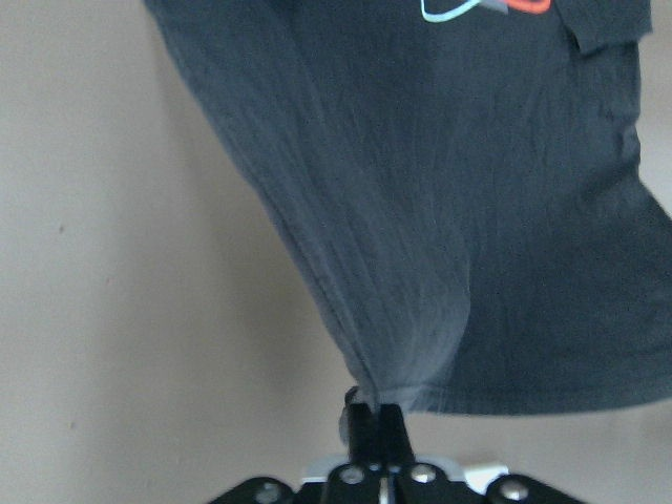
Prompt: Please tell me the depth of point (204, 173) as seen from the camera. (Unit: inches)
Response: ~14.4in

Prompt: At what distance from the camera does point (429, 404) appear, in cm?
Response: ~29.4cm

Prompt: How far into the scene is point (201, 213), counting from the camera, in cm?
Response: ~36.4cm

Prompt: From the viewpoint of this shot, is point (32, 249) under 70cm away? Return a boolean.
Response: true

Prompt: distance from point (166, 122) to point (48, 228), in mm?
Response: ~109mm

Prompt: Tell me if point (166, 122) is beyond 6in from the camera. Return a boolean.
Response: true

